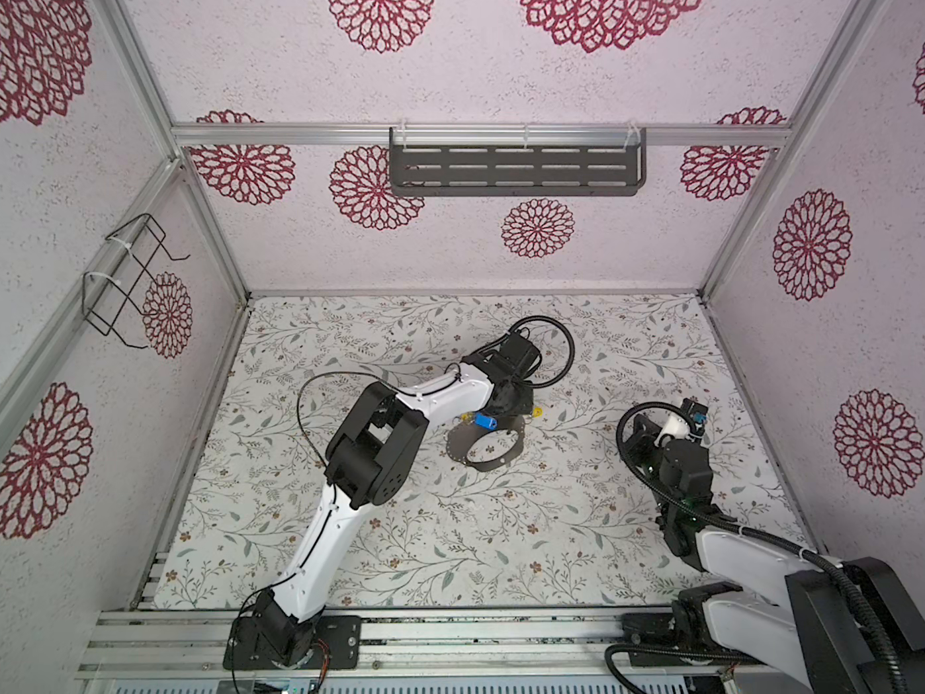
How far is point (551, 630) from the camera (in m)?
0.78
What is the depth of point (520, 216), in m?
1.12
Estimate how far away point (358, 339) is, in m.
1.15
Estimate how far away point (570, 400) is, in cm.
104.3
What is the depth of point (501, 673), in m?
0.73
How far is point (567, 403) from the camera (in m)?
1.04
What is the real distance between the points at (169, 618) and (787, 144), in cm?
138.6
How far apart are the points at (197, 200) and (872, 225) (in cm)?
124.7
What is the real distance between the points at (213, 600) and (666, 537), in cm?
71.4
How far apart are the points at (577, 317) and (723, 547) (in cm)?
66.7
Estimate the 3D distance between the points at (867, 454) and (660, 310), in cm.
50.8
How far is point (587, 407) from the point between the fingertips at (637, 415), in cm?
14.7
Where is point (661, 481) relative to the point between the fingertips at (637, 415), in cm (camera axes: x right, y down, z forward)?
-3.3, 6.7, -18.1
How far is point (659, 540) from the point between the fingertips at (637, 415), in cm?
21.6
